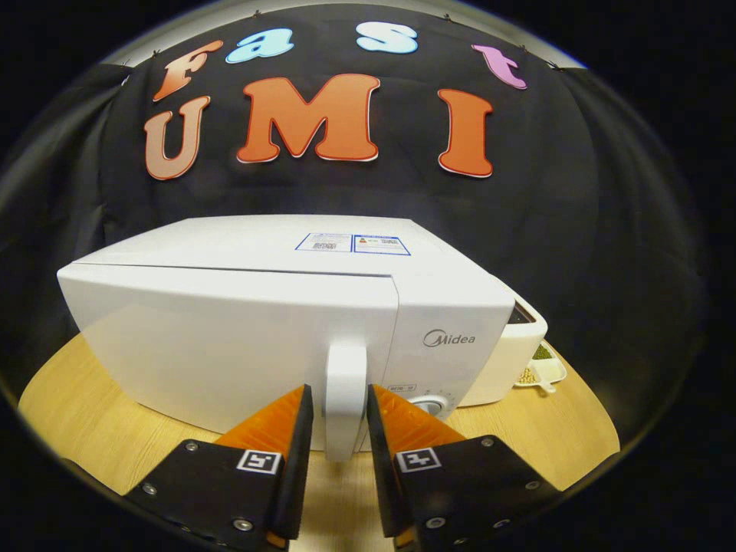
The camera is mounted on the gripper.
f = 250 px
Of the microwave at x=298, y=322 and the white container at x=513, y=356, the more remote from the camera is the white container.
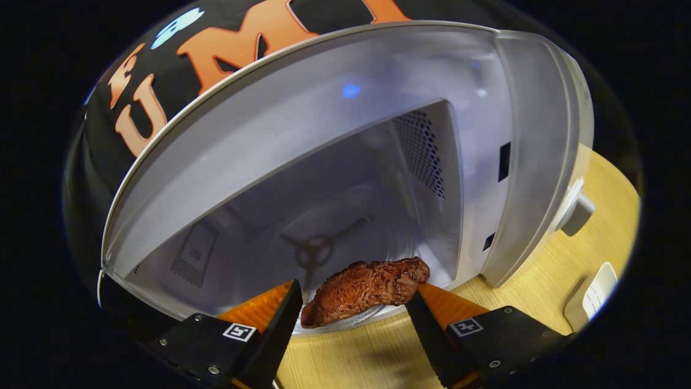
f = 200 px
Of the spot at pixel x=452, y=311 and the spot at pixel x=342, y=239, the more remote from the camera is the spot at pixel x=342, y=239.
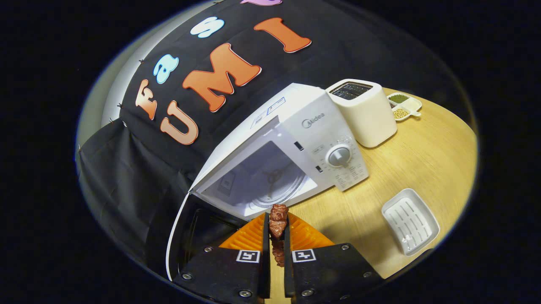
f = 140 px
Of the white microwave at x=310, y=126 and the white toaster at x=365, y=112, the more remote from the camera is the white toaster.
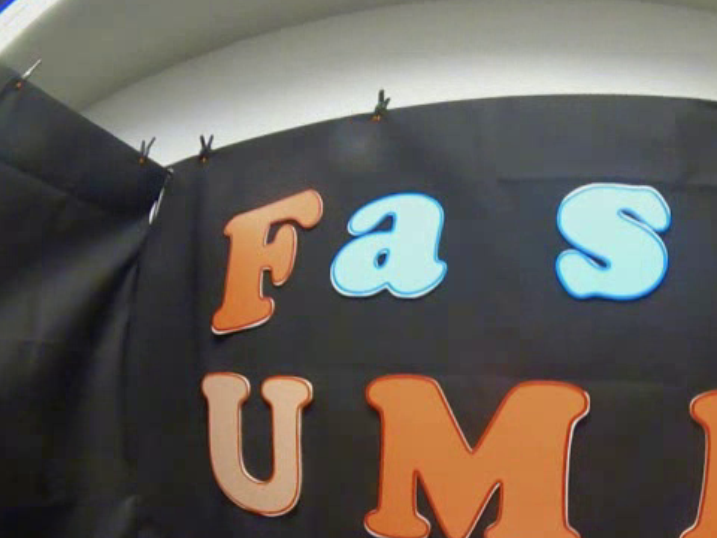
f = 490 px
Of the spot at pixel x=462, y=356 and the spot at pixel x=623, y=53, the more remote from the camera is the spot at pixel x=623, y=53.
